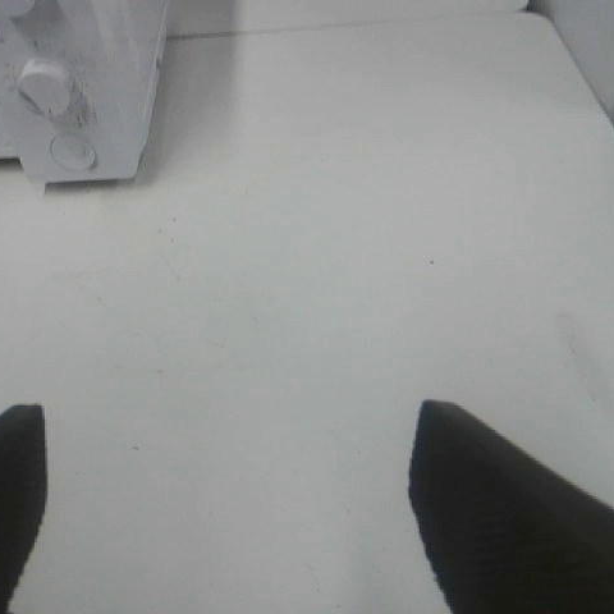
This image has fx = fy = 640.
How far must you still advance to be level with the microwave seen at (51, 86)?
36.9 centimetres.
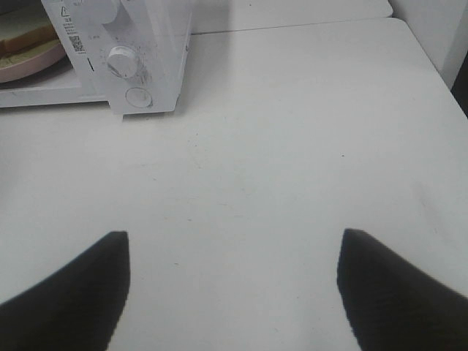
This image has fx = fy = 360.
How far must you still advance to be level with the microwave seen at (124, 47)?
37.6 centimetres.
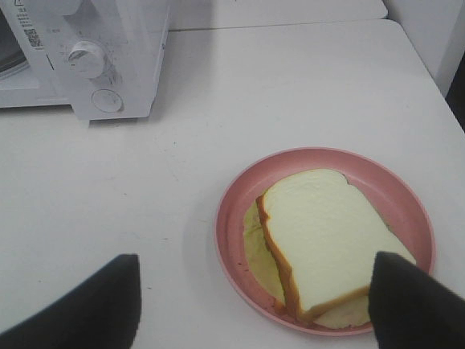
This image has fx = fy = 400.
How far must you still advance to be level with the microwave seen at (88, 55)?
35.4 centimetres.
